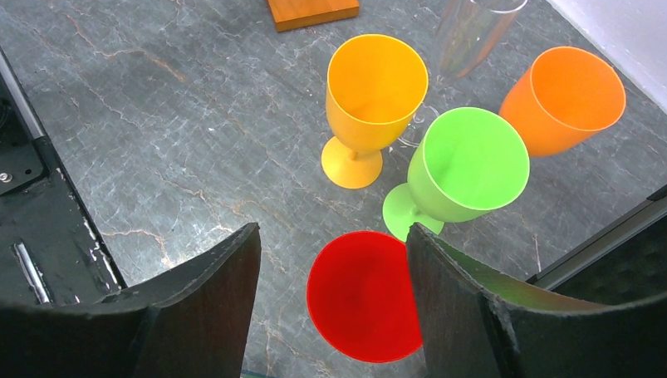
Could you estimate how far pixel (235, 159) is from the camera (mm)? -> 426 millimetres
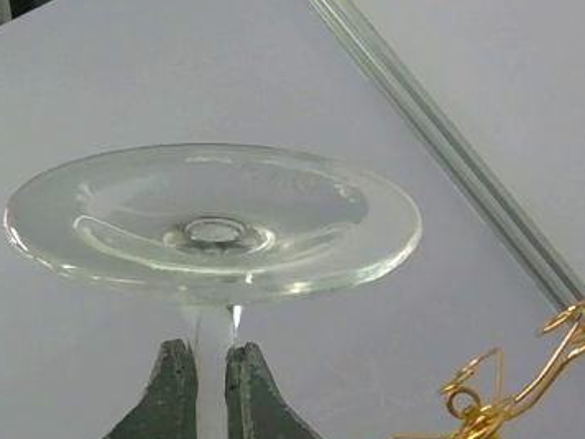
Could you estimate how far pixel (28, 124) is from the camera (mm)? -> 779 millimetres
